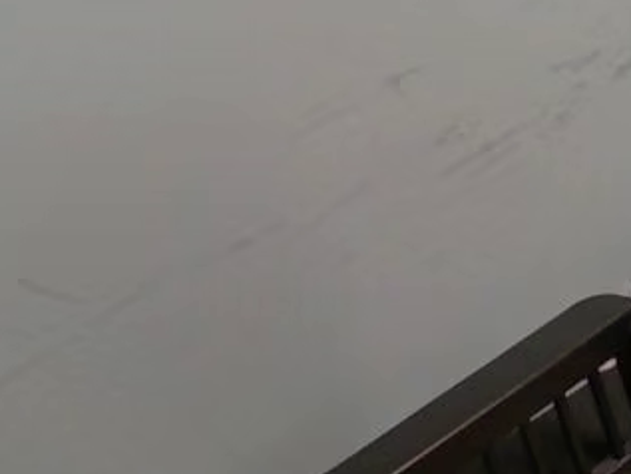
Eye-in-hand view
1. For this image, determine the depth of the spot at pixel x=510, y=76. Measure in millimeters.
492
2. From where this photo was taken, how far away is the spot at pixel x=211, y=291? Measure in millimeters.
443
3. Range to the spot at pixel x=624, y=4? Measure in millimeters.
519
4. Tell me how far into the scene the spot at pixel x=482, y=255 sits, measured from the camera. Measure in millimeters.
519
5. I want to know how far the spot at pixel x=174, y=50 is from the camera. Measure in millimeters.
394
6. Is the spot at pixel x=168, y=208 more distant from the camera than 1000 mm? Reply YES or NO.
NO
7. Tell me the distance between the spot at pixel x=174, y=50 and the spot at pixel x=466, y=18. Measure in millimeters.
177
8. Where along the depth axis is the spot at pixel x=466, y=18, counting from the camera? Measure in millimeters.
466
